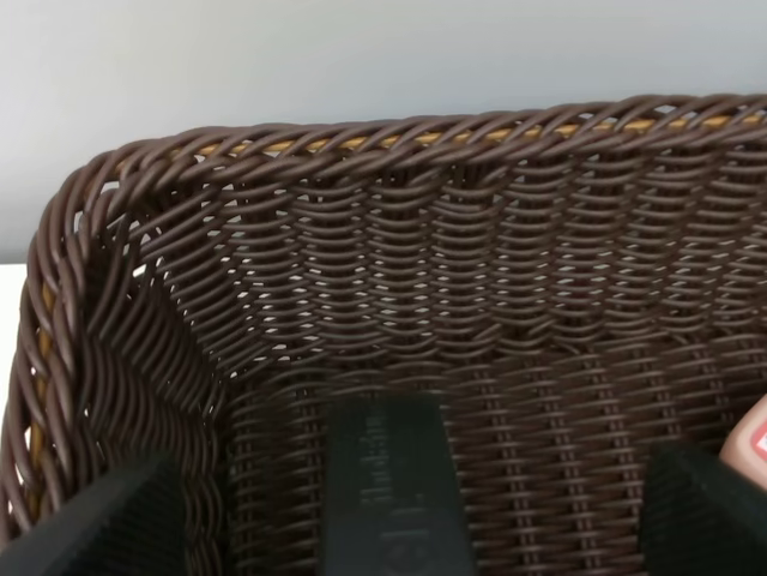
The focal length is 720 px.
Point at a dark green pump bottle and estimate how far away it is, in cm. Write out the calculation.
Position in the image: (386, 486)
Edges: (324, 484), (457, 484)
Span in pixels = 457 − 324 = 133 px
Real span ≈ 3.2 cm
Depth = focal length × real span / span in pixels = 720 × 3.2 / 133 = 17.3 cm
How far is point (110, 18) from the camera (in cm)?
22.5
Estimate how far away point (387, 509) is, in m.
0.166
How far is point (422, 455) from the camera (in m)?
0.185
